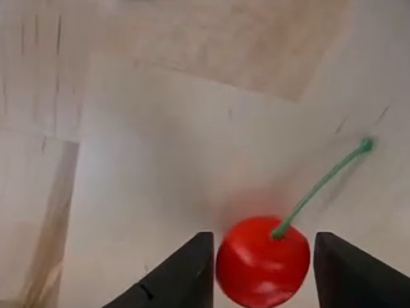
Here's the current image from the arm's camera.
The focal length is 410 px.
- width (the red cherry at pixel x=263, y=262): 23 millimeters
